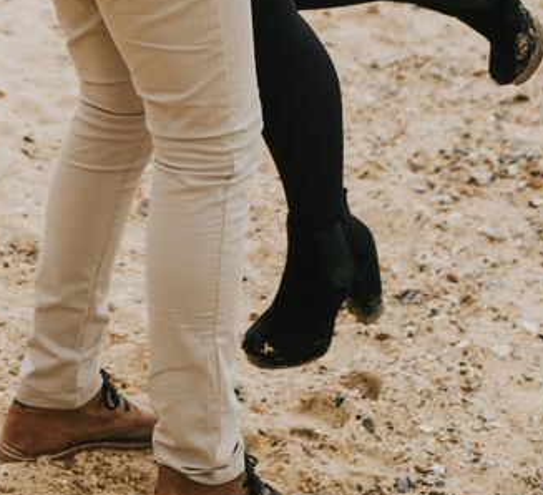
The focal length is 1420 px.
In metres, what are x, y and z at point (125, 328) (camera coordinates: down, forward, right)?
(0.17, 3.05, -0.31)

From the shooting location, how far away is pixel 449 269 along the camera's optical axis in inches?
134

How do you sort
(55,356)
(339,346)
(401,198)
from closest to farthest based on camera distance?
(55,356), (339,346), (401,198)

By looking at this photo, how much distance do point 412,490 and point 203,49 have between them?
44.1 inches

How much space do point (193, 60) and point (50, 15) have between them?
2.55m

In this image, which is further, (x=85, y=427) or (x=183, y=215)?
(x=85, y=427)

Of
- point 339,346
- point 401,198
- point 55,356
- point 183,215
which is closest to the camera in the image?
point 183,215

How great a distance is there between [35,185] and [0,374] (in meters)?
0.80

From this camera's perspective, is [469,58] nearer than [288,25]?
No

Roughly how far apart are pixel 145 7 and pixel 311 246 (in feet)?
1.95

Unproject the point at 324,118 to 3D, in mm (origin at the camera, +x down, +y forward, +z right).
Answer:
(-200, 2206, 83)

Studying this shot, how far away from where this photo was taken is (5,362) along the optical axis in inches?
113

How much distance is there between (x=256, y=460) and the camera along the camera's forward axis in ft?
8.68

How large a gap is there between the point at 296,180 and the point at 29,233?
123 cm

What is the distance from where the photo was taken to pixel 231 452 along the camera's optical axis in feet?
7.27

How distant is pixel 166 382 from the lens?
7.00ft

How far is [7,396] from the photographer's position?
2771 mm

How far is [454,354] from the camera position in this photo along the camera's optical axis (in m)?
3.10

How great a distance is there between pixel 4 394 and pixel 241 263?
2.87 ft

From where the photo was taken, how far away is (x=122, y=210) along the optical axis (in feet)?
7.68

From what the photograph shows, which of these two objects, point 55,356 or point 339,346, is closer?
point 55,356

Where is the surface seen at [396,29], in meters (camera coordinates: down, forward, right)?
(-0.69, 4.47, 0.39)

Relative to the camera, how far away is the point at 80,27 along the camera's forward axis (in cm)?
212
